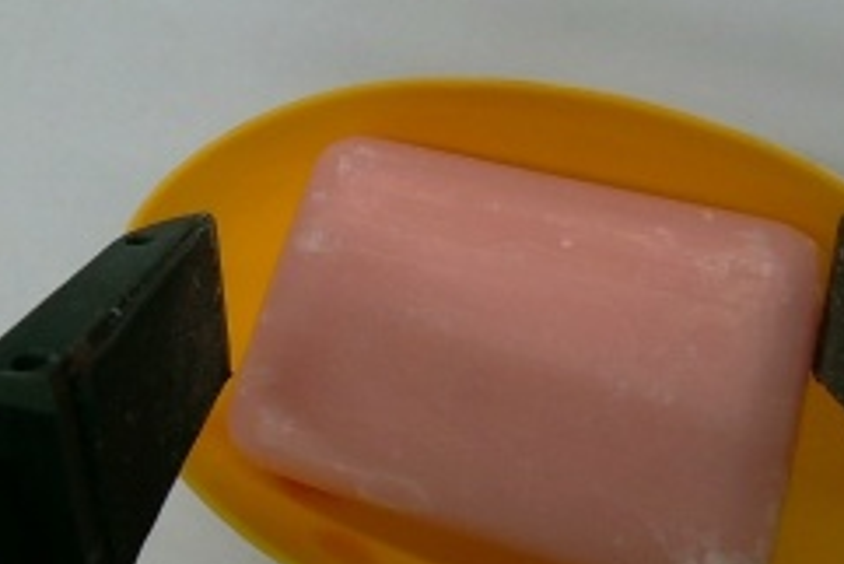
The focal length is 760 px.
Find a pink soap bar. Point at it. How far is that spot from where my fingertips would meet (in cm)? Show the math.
Where the fingertips would meet: at (517, 271), depth ≈ 11.2 cm
Pink soap bar: at (523, 376), depth ≈ 10.1 cm
Forward = object depth − fingertip depth = 10.1 − 11.2 = -1.1 cm
Right of the fingertips ≈ 0.0 cm
Down from the fingertips ≈ 1.3 cm
Straight-line distance = √(forward² + right² + down²) = √((-1.1)² + 0.0² + 1.3²) = 1.7 cm
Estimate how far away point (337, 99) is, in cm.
12.4
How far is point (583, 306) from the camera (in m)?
0.103
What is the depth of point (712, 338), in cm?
9.8
